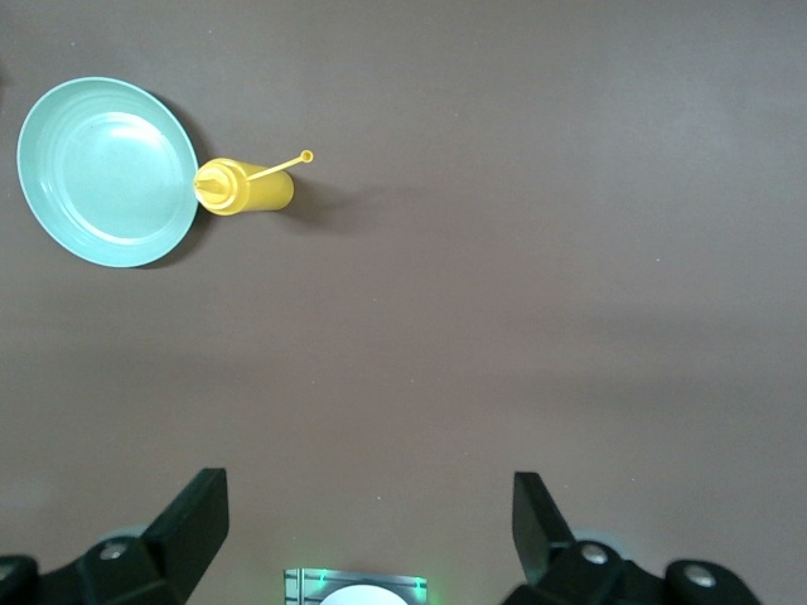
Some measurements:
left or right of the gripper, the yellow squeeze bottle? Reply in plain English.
My answer: left.
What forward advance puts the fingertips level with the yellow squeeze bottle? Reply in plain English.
Estimated 27.4 cm.
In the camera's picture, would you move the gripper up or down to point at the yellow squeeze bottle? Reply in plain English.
That's a move up.
